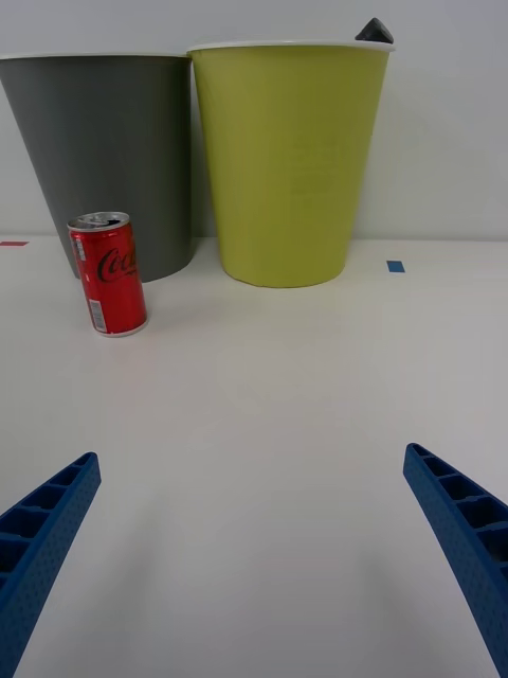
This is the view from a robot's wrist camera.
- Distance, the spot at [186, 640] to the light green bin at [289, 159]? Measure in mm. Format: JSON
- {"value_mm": 376}
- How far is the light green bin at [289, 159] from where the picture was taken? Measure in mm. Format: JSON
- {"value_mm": 393}
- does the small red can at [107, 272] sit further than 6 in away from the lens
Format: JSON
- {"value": true}
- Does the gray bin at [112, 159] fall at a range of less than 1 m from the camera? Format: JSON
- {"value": true}
